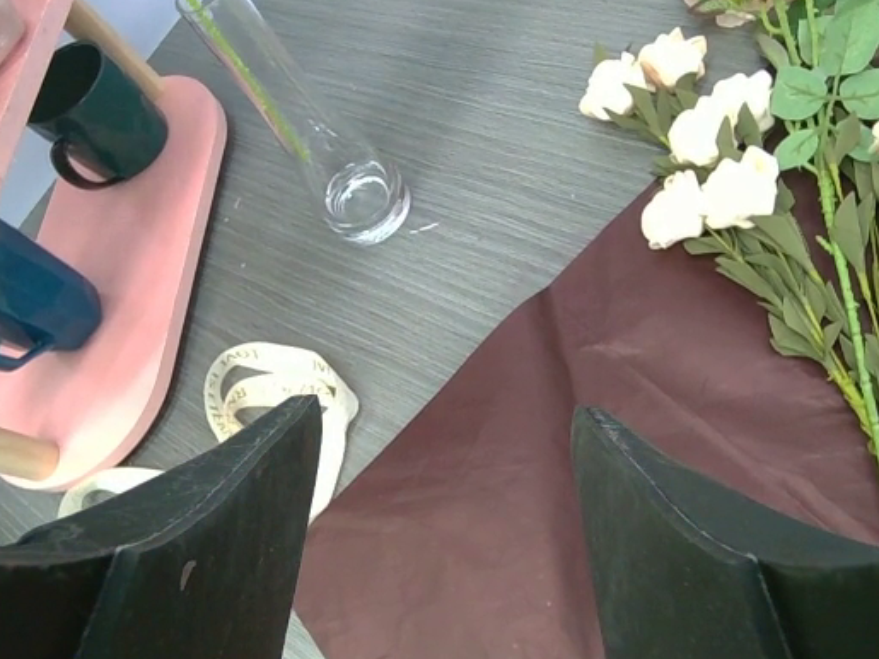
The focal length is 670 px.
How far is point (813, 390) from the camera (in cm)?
37.1
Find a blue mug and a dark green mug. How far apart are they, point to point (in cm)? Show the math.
Blue mug: at (26, 301), depth ~ 47.1 cm
Dark green mug: at (101, 125), depth ~ 53.7 cm
Offset across the image ~ 14.7 cm
Depth offset = 53.7 - 47.1 = 6.6 cm
Total distance = sqrt(offset across the image**2 + depth offset**2) = sqrt(14.7**2 + 6.6**2) = 16.1 cm
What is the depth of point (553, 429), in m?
0.410
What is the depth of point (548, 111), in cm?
51.0
